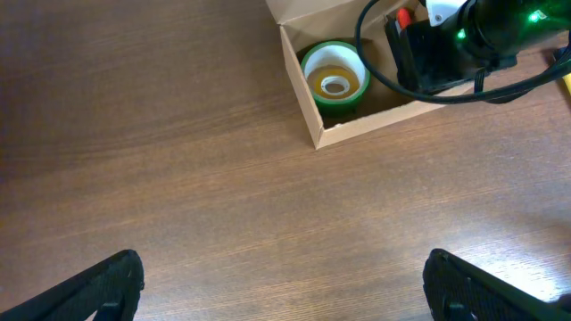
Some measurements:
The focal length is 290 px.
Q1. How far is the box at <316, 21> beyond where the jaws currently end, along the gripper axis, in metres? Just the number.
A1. 0.345

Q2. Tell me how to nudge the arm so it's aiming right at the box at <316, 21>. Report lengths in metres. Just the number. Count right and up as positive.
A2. (0.038, 0.070)

